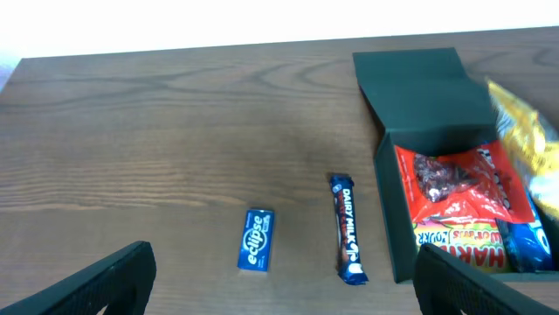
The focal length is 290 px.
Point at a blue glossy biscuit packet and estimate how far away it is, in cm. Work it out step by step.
Location: (350, 269)
Opposite edges: (337, 175), (354, 284)
Size in pixels = √((354 − 337)² + (284 − 175)²) = 110 px
Actual size ≈ 14.4 cm
Depth = focal length × actual size ÷ size in pixels = 290 × 14.4 ÷ 110 = 38.0 cm
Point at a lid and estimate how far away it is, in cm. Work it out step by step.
Location: (422, 93)
Opposite edges: (362, 92), (481, 86)
Size in pixels = √((481 − 362)² + (92 − 86)²) = 119 px
Actual size ≈ 19.9 cm
Depth = focal length × actual size ÷ size in pixels = 290 × 19.9 ÷ 119 = 48.5 cm
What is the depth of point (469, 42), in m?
0.559
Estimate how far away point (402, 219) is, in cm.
33.9
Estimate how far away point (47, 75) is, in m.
0.588
